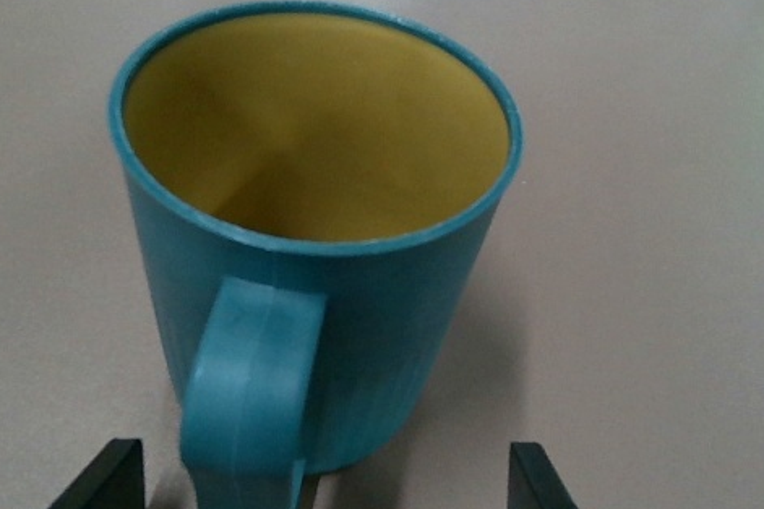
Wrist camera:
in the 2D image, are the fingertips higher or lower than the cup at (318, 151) lower
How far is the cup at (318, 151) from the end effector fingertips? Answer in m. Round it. approximately 0.08 m
